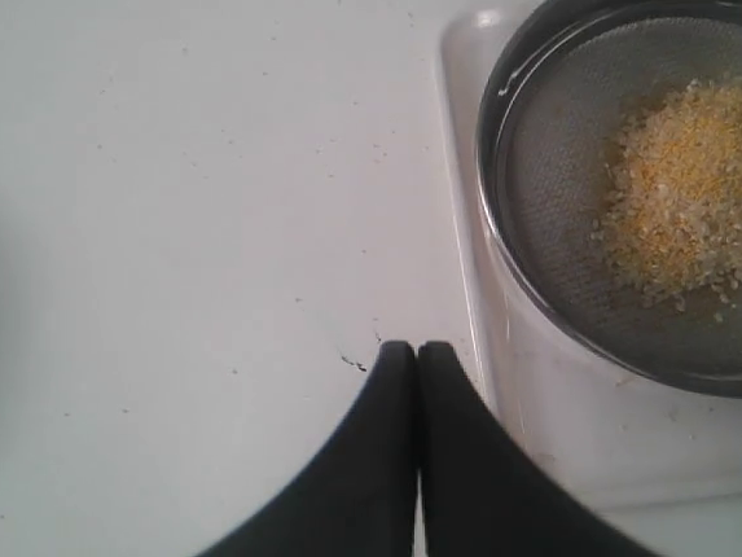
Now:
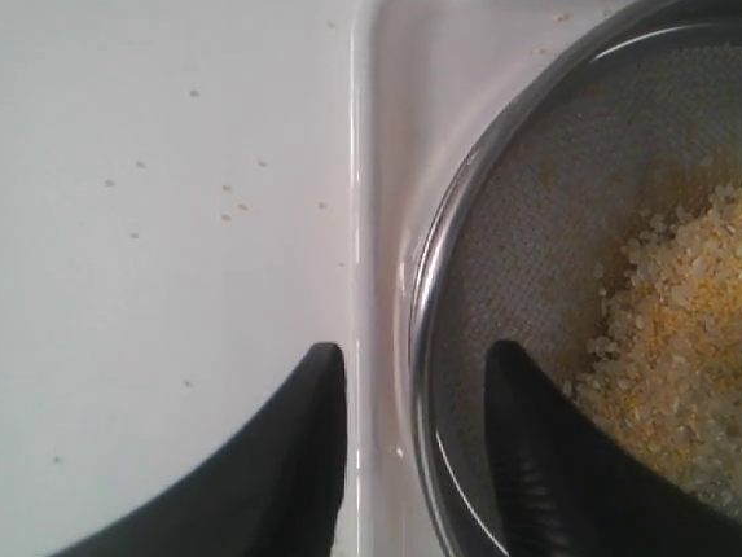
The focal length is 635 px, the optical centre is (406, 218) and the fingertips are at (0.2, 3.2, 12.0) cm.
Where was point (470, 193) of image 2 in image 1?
[512, 129]
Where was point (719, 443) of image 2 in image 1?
[708, 238]
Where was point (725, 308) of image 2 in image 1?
[682, 149]
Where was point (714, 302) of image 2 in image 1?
[674, 148]
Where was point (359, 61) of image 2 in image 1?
[438, 73]
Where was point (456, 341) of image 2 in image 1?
[519, 212]
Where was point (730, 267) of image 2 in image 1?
[682, 129]
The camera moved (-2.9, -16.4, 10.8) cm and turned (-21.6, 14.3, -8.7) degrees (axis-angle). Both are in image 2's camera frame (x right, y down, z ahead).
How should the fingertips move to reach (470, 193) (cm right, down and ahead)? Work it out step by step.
Same point in image 1: (512, 129)
Lens distortion: small
With the camera's turn undone = (512, 129) rotated by (21.6, -14.3, 8.7) degrees = (388, -132)
Shift in y = -132 − 193 = -325 px
Pixels from centre = -132 − 218 = -350 px
Depth = (focal length × move down − pixels from centre × move ahead) / shift = (635 × (-16.4) − (-350) × 10.8) / (-325) = (-10414 − (-3780)) / (-325) = -6634 / (-325) = 20.4 cm
Right of the camera = (x − centre x) × depth / focal length = (470 − 406) × 20.4 / 635 = 2.1 cm
Down from the camera = (y − centre y) × depth / focal length = (193 − 218) × 20.4 / 635 = -0.8 cm
From the fingertips = (right, down, depth) − fingertips = (2.1, -0.8, 20.4) − (0.2, 3.2, 12.0) = (1.9, -4.0, 8.4) cm
Would the fingertips close on that exact spot? no
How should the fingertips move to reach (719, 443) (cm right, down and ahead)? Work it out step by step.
Same point in image 1: (708, 238)
Lens distortion: small
With the camera's turn undone = (708, 238) rotated by (21.6, -14.3, 8.7) degrees = (551, 31)
Shift in y = 31 − 443 = -412 px
Pixels from centre = 31 − 218 = -187 px
Depth = (focal length × move down − pixels from centre × move ahead) / shift = (635 × (-16.4) − (-187) × 10.8) / (-412) = (-10414 − (-2019.6)) / (-412) = -8394.4 / (-412) = 20.4 cm
Right of the camera = (x − centre x) × depth / focal length = (719 − 406) × 20.4 / 635 = 10.1 cm
Down from the camera = (y − centre y) × depth / focal length = (443 − 218) × 20.4 / 635 = 7.2 cm
From the fingertips = (right, down, depth) − fingertips = (10.1, 7.2, 20.4) − (0.2, 3.2, 12.0) = (9.9, 4.0, 8.4) cm
Would the fingertips close on that exact spot? no
